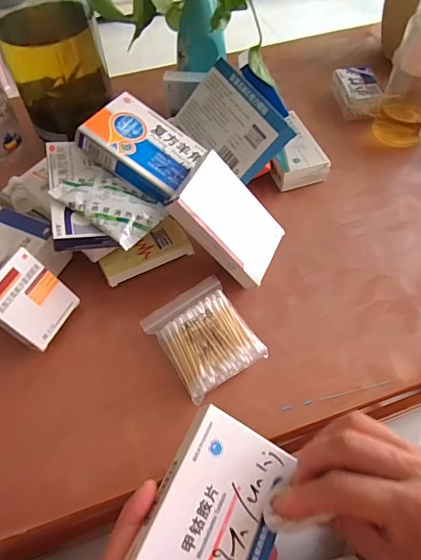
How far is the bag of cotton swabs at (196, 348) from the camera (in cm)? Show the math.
Opposite edges: (176, 297), (232, 378)
True size ≈ 9.3 cm
Apparent size = √((232 - 176)² + (378 - 297)²) = 98 px
Focal length ≈ 410 px
Depth = focal length × true size / apparent size = 410 × 9.3 / 98 = 38.9 cm
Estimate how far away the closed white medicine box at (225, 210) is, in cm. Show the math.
Opposite edges: (187, 178), (269, 263)
True size ≈ 11.9 cm
Apparent size = √((269 - 187)² + (263 - 178)²) = 118 px
Depth = focal length × true size / apparent size = 410 × 11.9 / 118 = 41.3 cm
